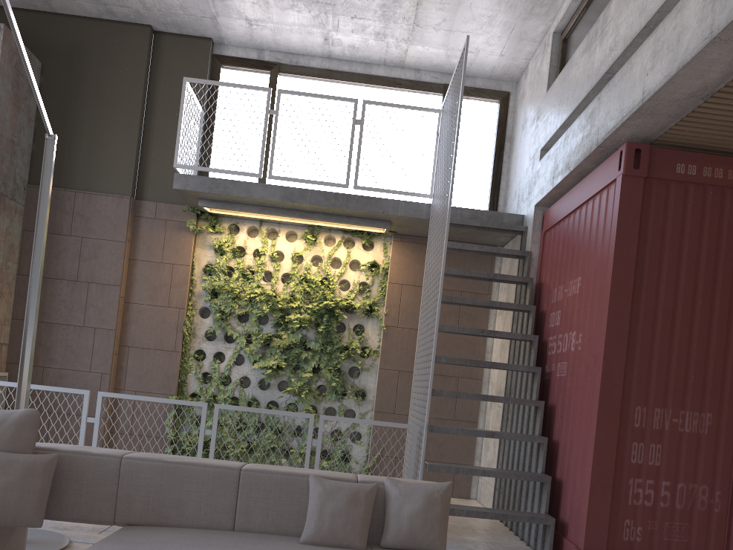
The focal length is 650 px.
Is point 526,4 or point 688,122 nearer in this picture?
point 688,122

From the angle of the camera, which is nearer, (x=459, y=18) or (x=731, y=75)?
(x=731, y=75)

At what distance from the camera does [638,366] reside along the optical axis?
14.9 feet

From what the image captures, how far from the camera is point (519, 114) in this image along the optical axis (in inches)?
313

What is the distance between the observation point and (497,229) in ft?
22.8

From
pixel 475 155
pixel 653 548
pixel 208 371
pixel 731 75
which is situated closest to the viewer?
pixel 731 75

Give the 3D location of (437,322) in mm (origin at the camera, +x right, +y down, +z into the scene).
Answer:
(575, 391, 5307)

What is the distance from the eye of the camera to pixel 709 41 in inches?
141

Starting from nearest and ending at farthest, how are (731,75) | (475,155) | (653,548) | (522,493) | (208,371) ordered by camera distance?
(731,75) < (653,548) < (522,493) < (208,371) < (475,155)

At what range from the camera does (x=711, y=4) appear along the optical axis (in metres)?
3.62

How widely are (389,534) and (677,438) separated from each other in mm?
2468

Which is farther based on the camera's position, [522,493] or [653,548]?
[522,493]

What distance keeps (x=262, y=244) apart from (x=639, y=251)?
450 centimetres

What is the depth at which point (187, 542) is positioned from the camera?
9.64 feet

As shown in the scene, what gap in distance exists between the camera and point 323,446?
750 centimetres

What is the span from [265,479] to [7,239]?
5374 millimetres

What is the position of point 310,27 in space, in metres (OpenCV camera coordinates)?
(-0.61, -2.67, 7.65)

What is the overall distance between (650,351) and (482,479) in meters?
3.22

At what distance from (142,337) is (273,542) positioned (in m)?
4.94

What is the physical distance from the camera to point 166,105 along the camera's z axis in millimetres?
7972

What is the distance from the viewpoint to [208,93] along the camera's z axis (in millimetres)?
8128

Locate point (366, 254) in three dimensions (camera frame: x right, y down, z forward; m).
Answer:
(0.00, -0.23, 7.89)

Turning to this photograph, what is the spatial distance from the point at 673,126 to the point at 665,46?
0.65 metres
